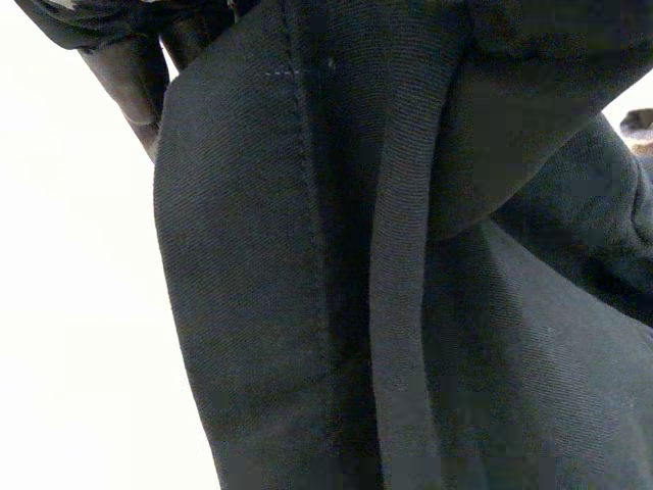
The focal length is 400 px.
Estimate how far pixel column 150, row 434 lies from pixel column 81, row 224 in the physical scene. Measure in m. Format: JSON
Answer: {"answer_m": 0.307}
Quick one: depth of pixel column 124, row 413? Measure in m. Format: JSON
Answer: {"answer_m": 0.575}
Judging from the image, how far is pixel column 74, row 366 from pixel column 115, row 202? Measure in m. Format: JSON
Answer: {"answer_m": 0.230}
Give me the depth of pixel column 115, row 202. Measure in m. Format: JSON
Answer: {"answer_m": 0.551}
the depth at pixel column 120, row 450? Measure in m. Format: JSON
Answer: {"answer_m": 0.551}
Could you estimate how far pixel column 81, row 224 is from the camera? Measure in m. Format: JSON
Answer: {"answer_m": 0.534}
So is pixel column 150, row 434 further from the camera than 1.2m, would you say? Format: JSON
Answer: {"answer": false}
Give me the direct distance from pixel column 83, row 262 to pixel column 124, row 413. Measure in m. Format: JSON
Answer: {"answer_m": 0.227}
